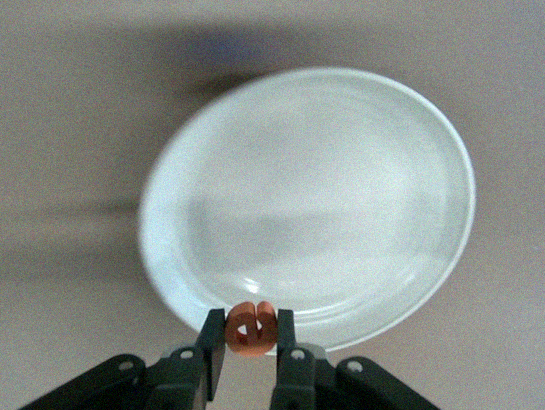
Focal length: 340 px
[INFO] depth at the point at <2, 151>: 181 mm
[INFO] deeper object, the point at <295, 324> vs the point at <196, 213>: The point at <295, 324>
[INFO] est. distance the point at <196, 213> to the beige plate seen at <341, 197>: 90 mm
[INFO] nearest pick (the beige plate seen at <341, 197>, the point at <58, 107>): The point at <58, 107>
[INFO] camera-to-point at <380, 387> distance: 98 mm
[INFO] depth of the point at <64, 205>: 199 mm
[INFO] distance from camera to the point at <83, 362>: 262 mm
